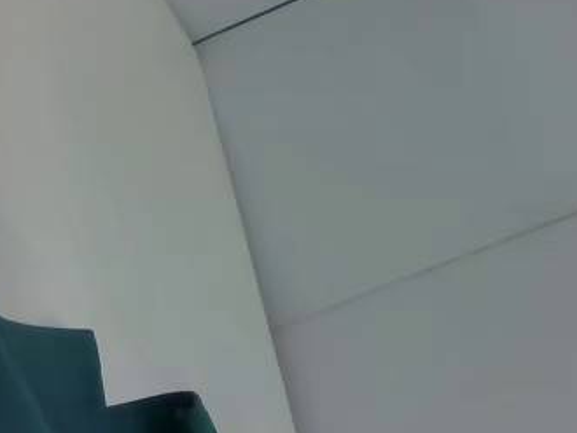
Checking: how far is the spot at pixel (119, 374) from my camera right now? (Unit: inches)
22.5 inches
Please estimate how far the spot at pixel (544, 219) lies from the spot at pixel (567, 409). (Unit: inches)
7.4 inches
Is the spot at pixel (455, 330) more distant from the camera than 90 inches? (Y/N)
N
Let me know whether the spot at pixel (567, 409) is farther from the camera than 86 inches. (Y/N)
N
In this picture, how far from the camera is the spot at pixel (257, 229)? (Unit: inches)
43.8 inches
